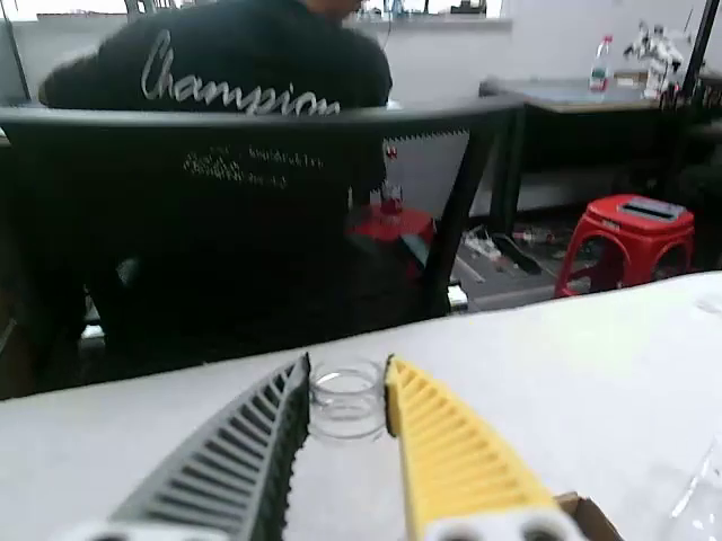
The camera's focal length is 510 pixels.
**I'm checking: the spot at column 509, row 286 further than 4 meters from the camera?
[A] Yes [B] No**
[B] No

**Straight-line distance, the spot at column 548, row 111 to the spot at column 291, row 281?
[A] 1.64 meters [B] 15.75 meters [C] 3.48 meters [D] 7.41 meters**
[A] 1.64 meters

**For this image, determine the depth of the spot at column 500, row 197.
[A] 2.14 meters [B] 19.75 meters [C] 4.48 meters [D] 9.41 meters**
[A] 2.14 meters

